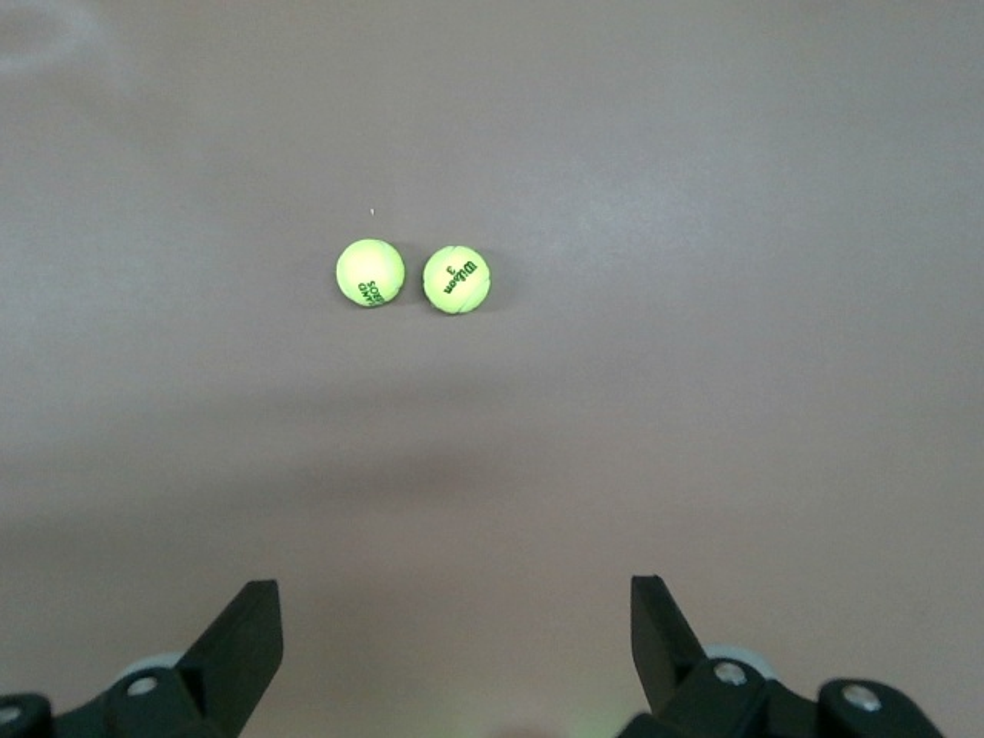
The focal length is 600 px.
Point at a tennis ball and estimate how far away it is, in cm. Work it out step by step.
Location: (455, 272)
Opposite edges: (423, 279), (489, 279)
Apparent size = 489 − 423 = 66 px
Real size ≈ 6.7 cm
Depth = focal length × real size / apparent size = 600 × 6.7 / 66 = 60.9 cm
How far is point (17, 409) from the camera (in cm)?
68.0
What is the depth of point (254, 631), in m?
0.13
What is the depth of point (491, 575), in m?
0.69
